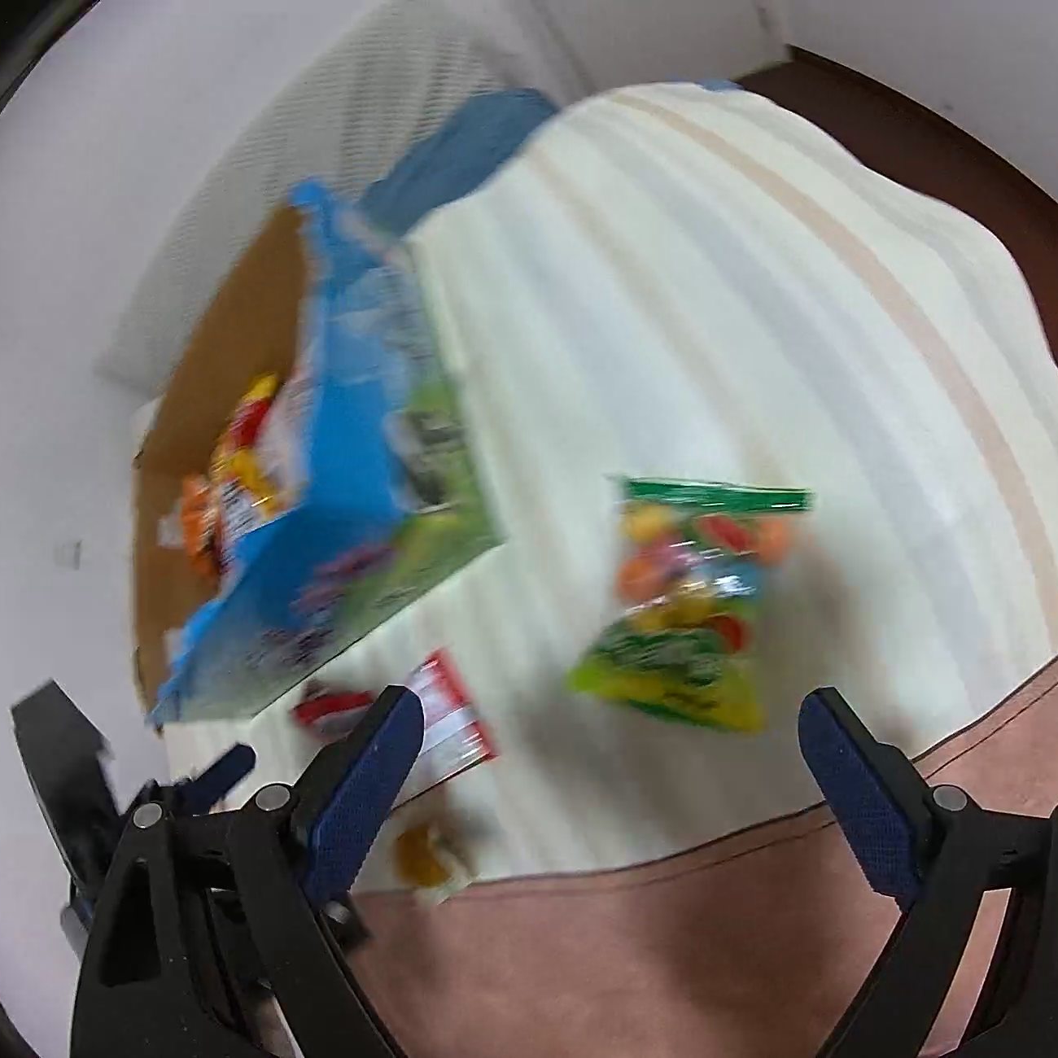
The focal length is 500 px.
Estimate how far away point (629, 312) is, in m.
0.21
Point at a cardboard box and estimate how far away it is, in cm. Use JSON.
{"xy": [215, 343], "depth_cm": 27.1}
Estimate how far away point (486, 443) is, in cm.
24.2
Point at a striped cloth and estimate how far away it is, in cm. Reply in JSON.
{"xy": [776, 343], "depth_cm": 18.3}
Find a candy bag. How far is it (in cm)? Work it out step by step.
Position in the image: (691, 599)
Opposite edges: (662, 719), (712, 484)
Apparent size = √((712 − 662)² + (719 − 484)²) = 240 px
Real size ≈ 9.4 cm
Distance from the camera = focal length × real size ÷ apparent size = 500 × 9.4 ÷ 240 = 19.6 cm
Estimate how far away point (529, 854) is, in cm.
22.5
